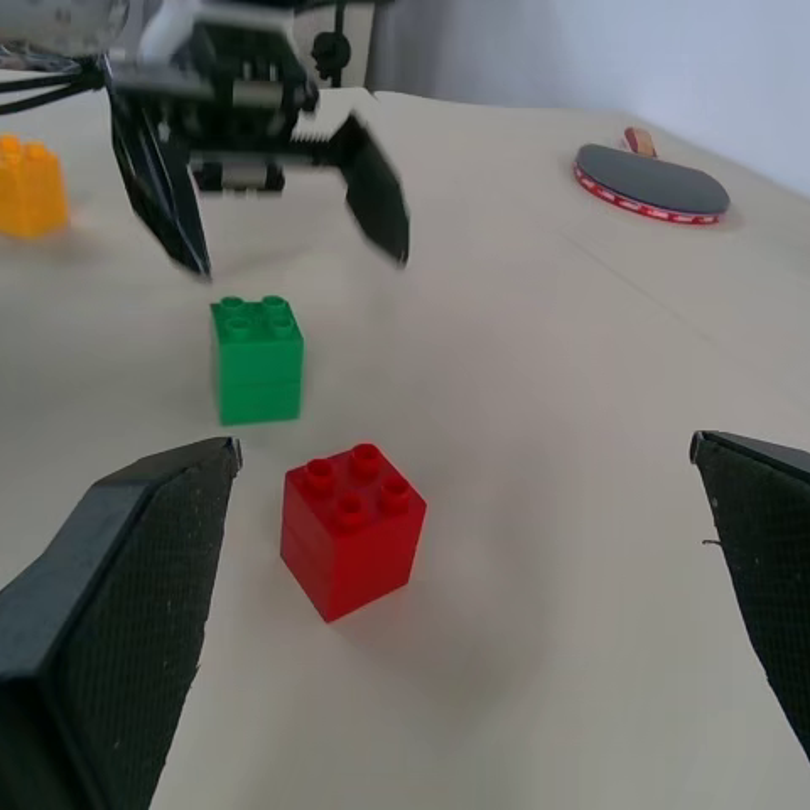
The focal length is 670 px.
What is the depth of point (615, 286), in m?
0.43
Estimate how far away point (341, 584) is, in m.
0.19
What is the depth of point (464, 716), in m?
0.18
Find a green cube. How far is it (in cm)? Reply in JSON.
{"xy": [257, 358], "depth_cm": 24.5}
